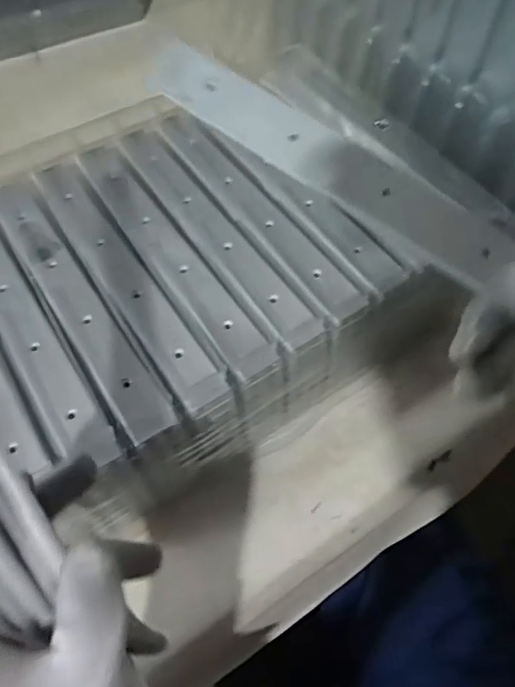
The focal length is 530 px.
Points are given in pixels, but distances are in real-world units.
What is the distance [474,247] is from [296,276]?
0.140 metres

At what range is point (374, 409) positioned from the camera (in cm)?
43.9

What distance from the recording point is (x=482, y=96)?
42.4 cm

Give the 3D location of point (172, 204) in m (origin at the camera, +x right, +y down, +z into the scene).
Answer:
(-0.068, -0.111, 0.424)

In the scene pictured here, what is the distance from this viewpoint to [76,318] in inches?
14.61

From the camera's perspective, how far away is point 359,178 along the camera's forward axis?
0.952 ft

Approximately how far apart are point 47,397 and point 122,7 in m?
0.583

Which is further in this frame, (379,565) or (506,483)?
(506,483)

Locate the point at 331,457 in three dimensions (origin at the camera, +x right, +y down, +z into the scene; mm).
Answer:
(59, 91, 426)

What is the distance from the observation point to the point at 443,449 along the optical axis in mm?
431

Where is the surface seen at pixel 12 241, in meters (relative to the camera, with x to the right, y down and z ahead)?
(-0.185, -0.077, 0.404)

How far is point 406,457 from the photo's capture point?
16.61 inches

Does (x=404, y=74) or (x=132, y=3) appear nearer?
(x=404, y=74)

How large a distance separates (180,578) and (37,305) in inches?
8.66

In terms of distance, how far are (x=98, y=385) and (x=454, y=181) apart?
309 mm

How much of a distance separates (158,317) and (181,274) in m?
0.040

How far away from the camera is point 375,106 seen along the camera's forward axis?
1.537ft

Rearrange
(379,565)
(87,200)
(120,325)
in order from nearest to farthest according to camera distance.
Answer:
(120,325) → (87,200) → (379,565)

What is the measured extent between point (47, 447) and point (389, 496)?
25.2 cm

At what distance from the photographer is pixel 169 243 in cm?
40.5

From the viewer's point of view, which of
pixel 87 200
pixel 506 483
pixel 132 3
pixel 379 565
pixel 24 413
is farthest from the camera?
pixel 506 483

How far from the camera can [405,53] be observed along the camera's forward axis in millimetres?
465

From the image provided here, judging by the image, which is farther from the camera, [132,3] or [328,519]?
[132,3]
